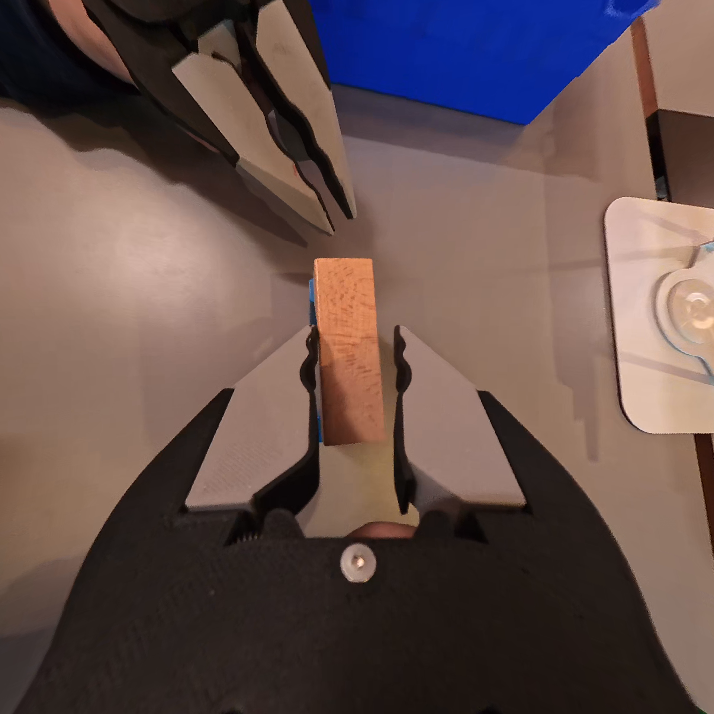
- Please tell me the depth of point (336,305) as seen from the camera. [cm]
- About 14.4 cm
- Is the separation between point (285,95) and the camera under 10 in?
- Yep
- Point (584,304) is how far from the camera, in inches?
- About 10.9 in
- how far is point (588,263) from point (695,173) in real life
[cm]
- About 18.2 cm
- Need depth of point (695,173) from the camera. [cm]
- About 31.9 cm
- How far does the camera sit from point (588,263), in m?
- About 0.283 m
